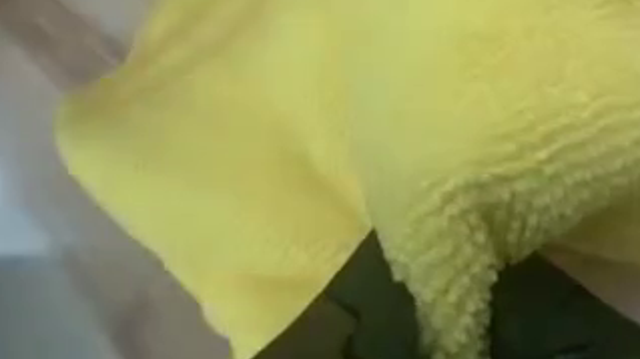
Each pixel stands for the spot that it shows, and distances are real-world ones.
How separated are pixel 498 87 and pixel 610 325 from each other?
34 millimetres

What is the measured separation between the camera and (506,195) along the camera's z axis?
0.082 m

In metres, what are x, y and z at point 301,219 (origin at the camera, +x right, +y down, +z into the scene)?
(-0.004, 0.008, 0.140)

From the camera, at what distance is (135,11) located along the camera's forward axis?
0.240 meters

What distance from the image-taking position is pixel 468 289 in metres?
0.076

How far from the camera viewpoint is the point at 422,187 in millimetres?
84

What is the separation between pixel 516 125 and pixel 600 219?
20 millimetres

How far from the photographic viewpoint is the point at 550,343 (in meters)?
0.063

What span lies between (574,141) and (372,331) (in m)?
0.037

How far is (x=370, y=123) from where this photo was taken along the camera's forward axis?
0.312 feet

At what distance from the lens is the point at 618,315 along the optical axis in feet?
0.225

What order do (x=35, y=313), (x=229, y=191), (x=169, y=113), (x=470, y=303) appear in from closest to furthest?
(x=470, y=303) → (x=229, y=191) → (x=169, y=113) → (x=35, y=313)

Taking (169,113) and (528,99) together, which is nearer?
(528,99)

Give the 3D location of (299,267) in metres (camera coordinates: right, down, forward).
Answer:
(-0.004, 0.018, 0.135)

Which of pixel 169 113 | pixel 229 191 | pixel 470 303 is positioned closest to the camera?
pixel 470 303

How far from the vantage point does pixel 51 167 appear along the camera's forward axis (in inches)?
9.92

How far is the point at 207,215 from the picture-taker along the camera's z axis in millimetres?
158

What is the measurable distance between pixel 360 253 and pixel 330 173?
0.174 ft

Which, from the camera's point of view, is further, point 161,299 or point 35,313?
point 35,313

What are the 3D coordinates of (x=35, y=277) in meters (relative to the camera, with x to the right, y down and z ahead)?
(-0.100, 0.034, 0.239)

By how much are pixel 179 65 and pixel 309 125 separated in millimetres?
58

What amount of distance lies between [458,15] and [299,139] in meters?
0.062

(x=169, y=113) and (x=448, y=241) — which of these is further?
(x=169, y=113)
